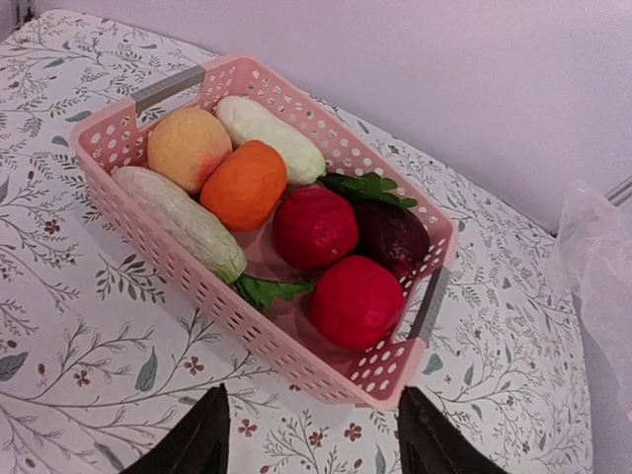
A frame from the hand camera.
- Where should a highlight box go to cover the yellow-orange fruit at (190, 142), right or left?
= left
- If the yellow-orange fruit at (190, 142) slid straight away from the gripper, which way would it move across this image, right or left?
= left
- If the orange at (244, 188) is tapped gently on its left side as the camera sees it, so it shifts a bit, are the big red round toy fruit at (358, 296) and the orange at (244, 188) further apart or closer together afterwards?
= closer together
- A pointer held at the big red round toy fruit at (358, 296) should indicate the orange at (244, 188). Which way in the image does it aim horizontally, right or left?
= left
